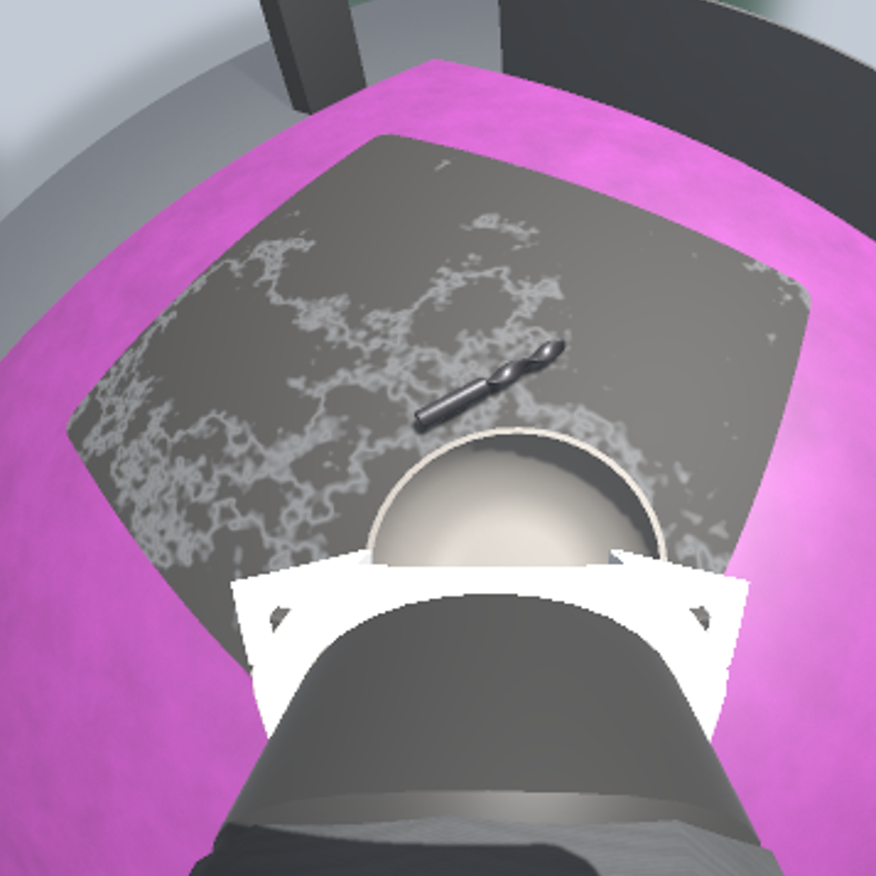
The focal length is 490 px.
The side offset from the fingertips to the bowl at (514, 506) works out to 1.1 cm to the right.
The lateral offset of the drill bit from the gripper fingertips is 0.3 cm to the left.
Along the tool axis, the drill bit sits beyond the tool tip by 11.1 cm.
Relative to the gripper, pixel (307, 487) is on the left.
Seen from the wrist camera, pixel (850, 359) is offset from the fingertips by 24.9 cm to the right.
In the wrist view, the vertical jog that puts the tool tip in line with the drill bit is 4.8 cm up.
